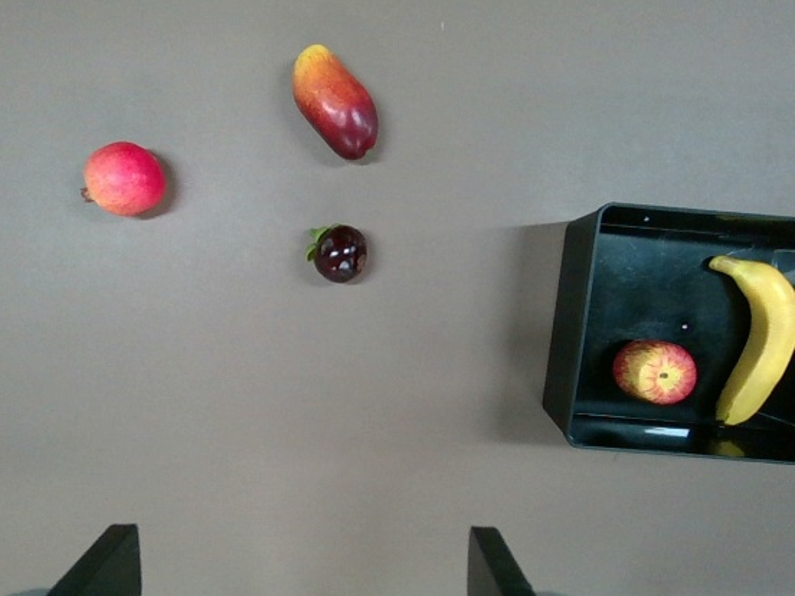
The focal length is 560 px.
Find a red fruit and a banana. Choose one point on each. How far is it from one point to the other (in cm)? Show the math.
Red fruit: at (124, 179), depth ≈ 56.2 cm
Banana: at (761, 366), depth ≈ 59.9 cm
Difference across the image ≈ 70.1 cm
Depth difference = 59.9 − 56.2 = 3.7 cm
Total distance = √(difference across the image² + depth difference²) = √(70.1² + 3.7²) = 70.2 cm
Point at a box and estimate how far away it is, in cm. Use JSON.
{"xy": [637, 280], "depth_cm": 63.1}
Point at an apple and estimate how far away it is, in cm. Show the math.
Position in the image: (656, 370)
Edge pixels: (654, 340), (654, 402)
Size in pixels = 402 − 340 = 62 px
Real size ≈ 6.5 cm
Distance from the camera = focal length × real size ÷ size in pixels = 560 × 6.5 ÷ 62 = 58.7 cm
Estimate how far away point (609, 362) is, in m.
0.646
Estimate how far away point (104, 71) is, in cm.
61.0
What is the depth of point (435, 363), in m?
0.652
